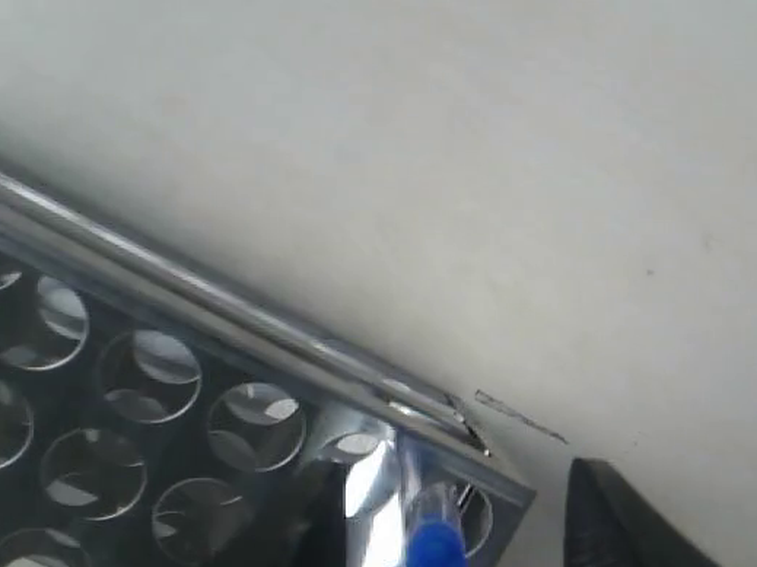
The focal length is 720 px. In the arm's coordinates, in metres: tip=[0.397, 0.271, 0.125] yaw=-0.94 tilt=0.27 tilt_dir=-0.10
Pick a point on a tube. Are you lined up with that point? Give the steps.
Tube: pixel (432, 542)
Where the gripper would land: (413, 408)
Error right in the picture ≈ -0.001 m
Error up in the picture ≈ -0.018 m
Picture right, in the arm's axes = (cos(yaw), sin(yaw)) = (cos(-0.94), sin(-0.94)) = (0.590, -0.808)
Picture up, in the arm's axes = (-sin(yaw), cos(yaw)) = (0.808, 0.590)
Move = error right · picture right + error up · picture up = -0.001 · (0.590, -0.808) + (-0.018) · (0.808, 0.590) = (-0.015, -0.010) m
Target = tip + move = (0.397, 0.271) + (-0.015, -0.010) = (0.382, 0.261) m
Length of the move = √((-0.015)² + (-0.010)²) = 0.018 m
Lined up (within 0.02 m)? 0.018 < 0.02, so yes
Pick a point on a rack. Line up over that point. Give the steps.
Rack: pixel (175, 423)
Where the gripper would land: (413, 408)
Error right in the picture ≈ -0.054 m
Error up in the picture ≈ 0.000 m
Picture right, in the arm's axes = (cos(yaw), sin(yaw)) = (cos(-0.94), sin(-0.94)) = (0.590, -0.808)
Picture up, in the arm's axes = (-sin(yaw), cos(yaw)) = (0.808, 0.590)
Move = error right · picture right + error up · picture up = -0.054 · (0.590, -0.808) + 0.000 · (0.808, 0.590) = (-0.032, 0.044) m
Target = tip + move = (0.397, 0.271) + (-0.032, 0.044) = (0.365, 0.315) m
Length of the move = √((-0.032)² + 0.044²) = 0.054 m
Lined up before the move (within 0.02 m)? 0.054 ≥ 0.02, so no
